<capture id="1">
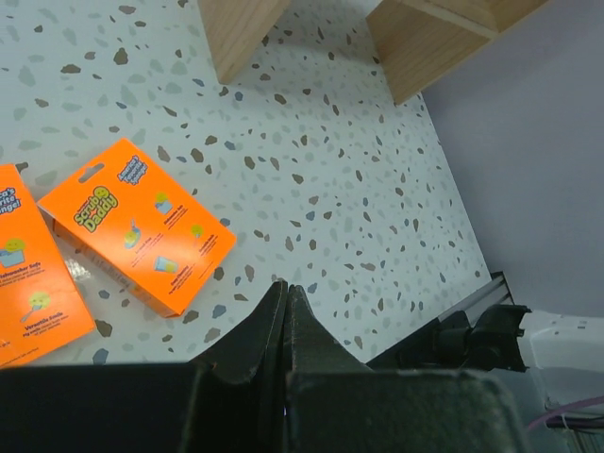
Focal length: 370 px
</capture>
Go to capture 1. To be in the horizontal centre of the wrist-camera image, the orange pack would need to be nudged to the right.
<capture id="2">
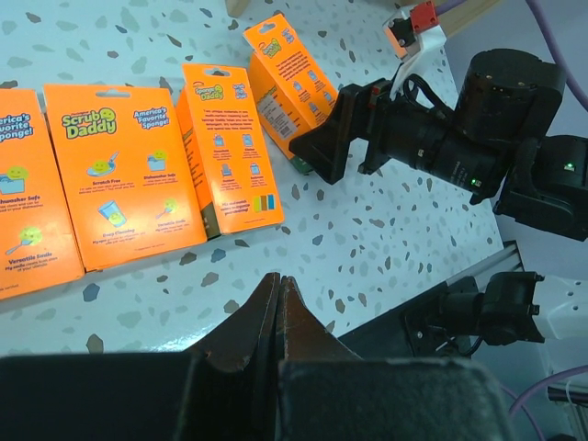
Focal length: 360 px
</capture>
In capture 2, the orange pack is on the left.
